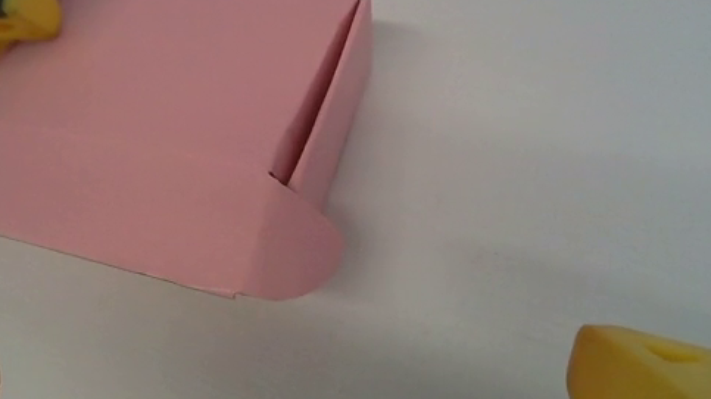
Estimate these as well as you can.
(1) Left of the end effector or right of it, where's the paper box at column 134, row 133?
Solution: left
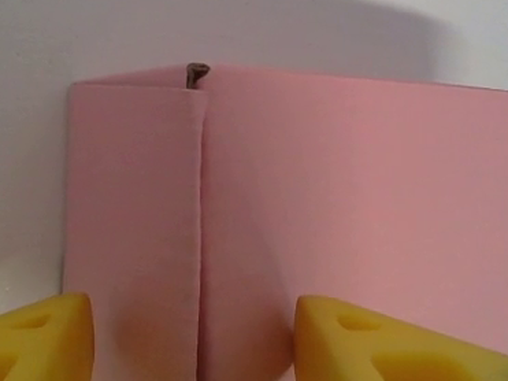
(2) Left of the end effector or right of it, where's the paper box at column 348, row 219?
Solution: right
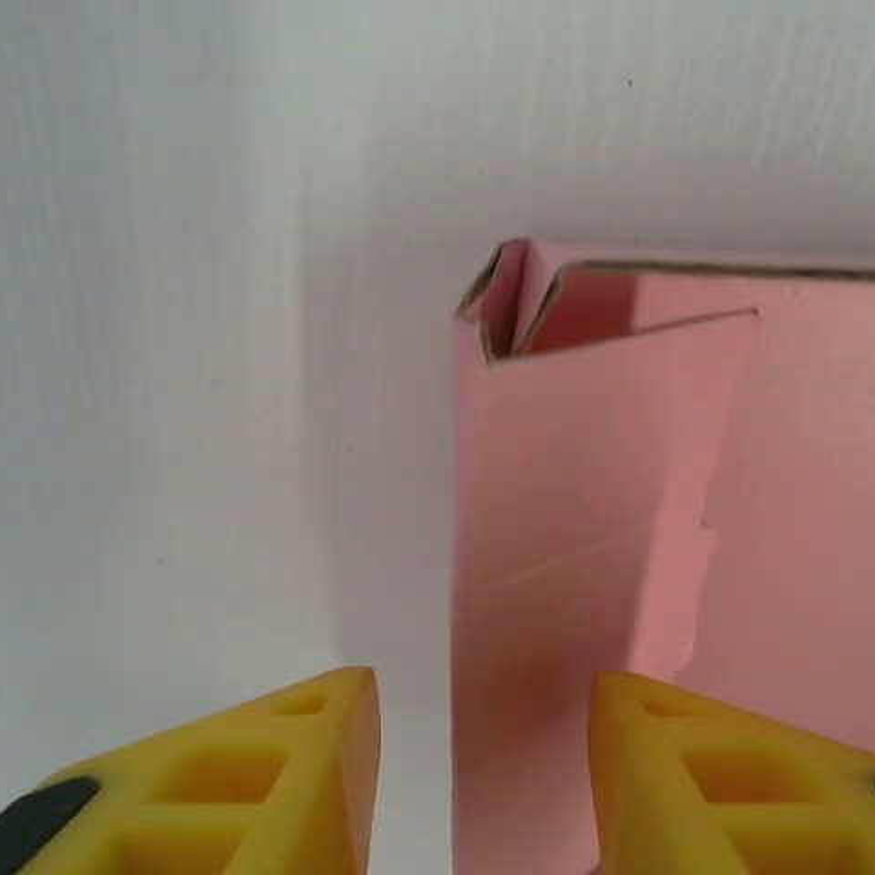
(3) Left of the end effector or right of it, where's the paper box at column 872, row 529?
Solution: right
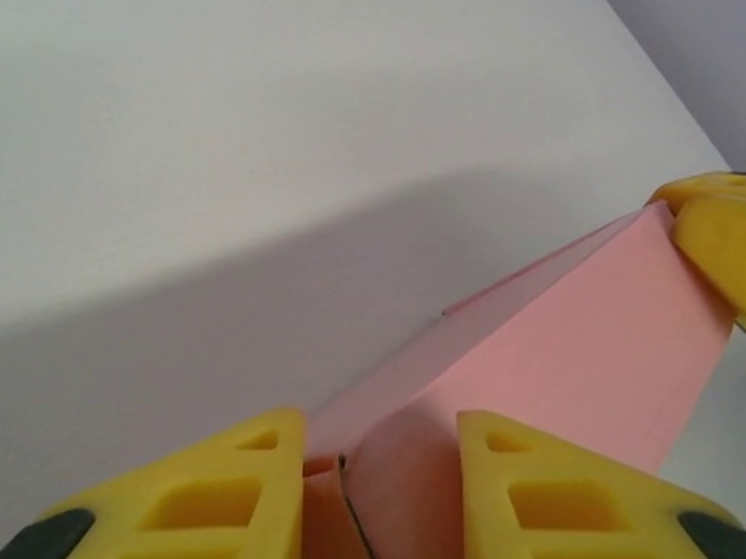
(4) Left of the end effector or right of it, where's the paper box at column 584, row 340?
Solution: right
